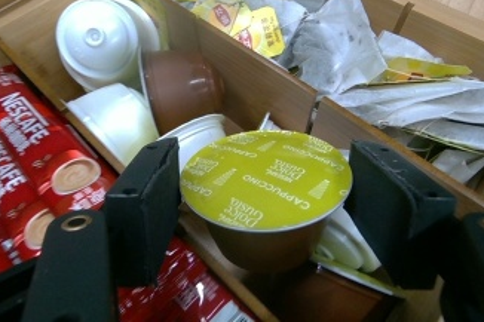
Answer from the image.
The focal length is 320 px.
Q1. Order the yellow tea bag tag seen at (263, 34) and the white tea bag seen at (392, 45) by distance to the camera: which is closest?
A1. the white tea bag

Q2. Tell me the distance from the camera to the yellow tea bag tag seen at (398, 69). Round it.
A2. 0.13 m

